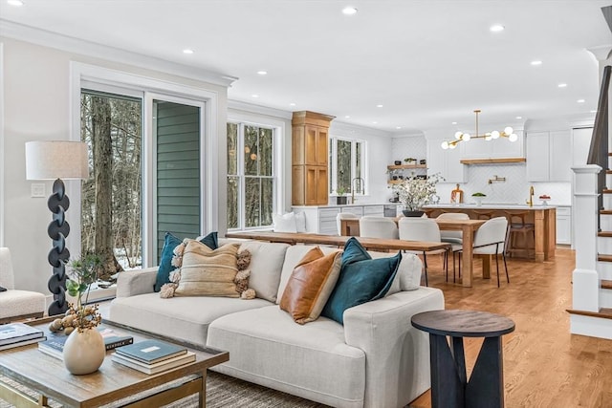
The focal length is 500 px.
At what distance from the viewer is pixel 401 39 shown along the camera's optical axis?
4941 mm

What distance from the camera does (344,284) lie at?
2834mm

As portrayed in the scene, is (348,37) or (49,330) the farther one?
(348,37)

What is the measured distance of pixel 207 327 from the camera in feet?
9.89

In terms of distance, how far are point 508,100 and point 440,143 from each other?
3365mm

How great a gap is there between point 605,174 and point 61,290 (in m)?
5.05

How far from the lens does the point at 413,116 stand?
9.77 m

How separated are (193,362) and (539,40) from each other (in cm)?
459

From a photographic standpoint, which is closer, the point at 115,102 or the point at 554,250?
the point at 115,102

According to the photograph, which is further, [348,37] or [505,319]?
[348,37]

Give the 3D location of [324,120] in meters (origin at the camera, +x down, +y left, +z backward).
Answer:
(-1.60, -0.36, -9.66)

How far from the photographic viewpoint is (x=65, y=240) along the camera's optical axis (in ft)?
15.6

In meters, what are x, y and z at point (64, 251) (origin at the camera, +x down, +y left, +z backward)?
(0.43, 2.15, -4.48)

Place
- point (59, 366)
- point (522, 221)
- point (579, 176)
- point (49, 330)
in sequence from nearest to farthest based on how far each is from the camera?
point (59, 366) → point (49, 330) → point (579, 176) → point (522, 221)

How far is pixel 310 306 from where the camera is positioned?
2842 mm

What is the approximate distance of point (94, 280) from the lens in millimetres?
2295

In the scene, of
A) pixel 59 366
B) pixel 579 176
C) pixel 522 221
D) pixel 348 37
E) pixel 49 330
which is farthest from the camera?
pixel 522 221

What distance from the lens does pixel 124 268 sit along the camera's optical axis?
224 inches

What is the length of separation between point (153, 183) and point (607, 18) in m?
4.81

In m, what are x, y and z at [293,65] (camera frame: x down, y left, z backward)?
(-1.64, 0.15, -5.95)

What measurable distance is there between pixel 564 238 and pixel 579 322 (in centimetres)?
679

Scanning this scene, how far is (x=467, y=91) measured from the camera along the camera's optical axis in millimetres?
7488

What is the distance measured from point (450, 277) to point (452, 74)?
268 cm
